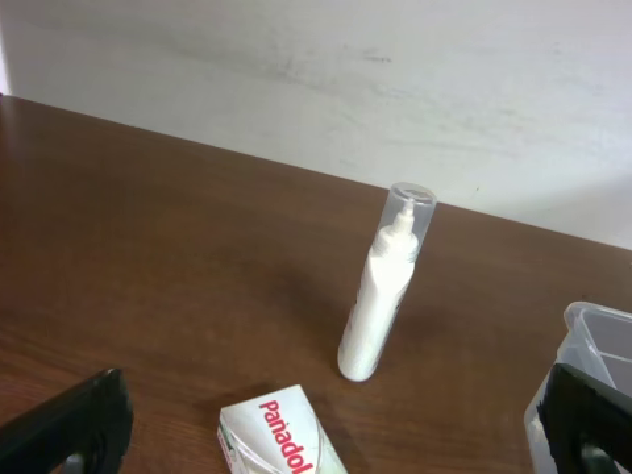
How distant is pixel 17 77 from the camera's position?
25.71 inches

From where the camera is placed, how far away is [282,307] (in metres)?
0.37

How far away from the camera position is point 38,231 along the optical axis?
398 millimetres

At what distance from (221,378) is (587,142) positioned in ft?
1.78

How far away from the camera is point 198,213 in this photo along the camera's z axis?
1.548ft

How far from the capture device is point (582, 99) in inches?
20.59

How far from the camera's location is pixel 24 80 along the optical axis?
2.148ft

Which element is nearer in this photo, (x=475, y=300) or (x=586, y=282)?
(x=475, y=300)

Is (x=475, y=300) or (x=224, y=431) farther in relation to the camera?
(x=475, y=300)

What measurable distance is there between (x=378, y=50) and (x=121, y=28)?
0.35m

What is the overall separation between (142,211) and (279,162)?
23.7 cm

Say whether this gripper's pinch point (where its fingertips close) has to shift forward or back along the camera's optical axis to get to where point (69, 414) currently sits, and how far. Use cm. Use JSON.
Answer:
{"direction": "back", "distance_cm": 1.8}

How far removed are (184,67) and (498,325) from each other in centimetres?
51.9

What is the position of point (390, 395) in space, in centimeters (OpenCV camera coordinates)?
(5.4, 11.4, 30.5)

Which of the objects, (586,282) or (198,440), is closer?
(198,440)

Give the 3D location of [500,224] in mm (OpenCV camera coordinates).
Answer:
(266, -18, 598)

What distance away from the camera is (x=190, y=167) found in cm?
56.6

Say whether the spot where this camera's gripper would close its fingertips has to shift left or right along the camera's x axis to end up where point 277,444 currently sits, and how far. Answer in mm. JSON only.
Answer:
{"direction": "left", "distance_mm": 25}

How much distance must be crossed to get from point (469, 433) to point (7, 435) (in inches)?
11.30

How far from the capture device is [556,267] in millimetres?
519

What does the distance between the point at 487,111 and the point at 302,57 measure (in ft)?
0.84

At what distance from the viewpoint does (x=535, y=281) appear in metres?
0.48

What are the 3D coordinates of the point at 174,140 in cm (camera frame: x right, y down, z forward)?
(-20.6, -14.1, 63.7)

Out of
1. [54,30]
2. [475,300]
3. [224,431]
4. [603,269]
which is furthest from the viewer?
[54,30]

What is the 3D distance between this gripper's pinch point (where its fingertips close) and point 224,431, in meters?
0.17

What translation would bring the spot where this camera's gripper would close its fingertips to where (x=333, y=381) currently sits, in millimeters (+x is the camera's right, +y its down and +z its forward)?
(8, 70, 212)

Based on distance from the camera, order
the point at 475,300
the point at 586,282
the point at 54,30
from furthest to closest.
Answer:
the point at 54,30 → the point at 586,282 → the point at 475,300
